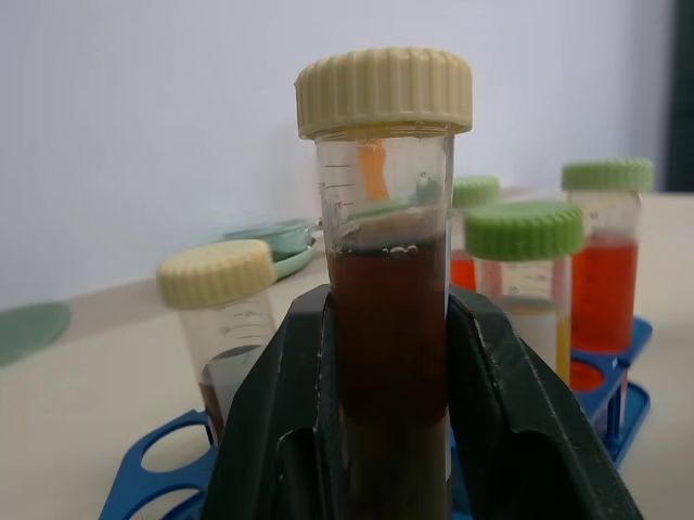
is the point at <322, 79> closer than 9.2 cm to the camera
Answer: Yep
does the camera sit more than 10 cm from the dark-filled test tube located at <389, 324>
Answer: Nope
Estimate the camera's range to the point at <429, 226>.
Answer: It's about 7.7 cm away.
